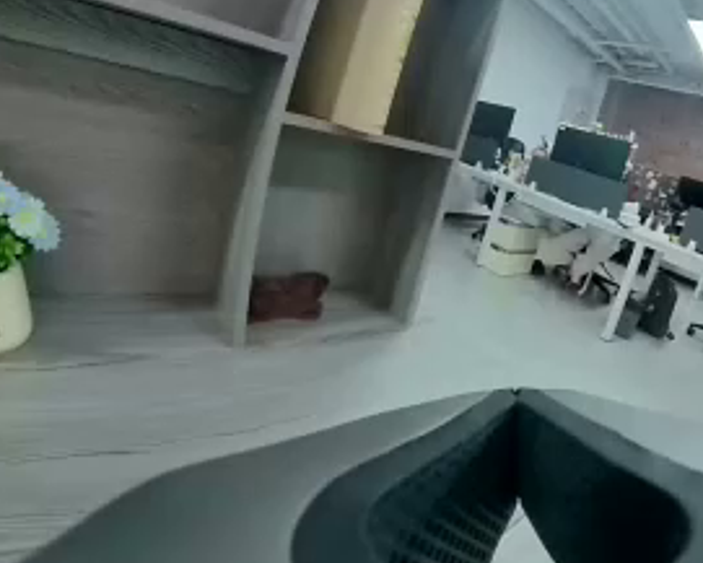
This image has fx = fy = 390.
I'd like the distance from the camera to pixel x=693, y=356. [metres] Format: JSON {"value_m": 2.271}
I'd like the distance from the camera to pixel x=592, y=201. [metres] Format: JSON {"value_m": 2.343}
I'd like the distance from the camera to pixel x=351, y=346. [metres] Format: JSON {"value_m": 0.579}
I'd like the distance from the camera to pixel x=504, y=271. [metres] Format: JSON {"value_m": 3.299}
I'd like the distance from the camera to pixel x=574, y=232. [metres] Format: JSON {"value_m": 3.070}
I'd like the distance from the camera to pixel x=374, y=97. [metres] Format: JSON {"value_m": 0.415}
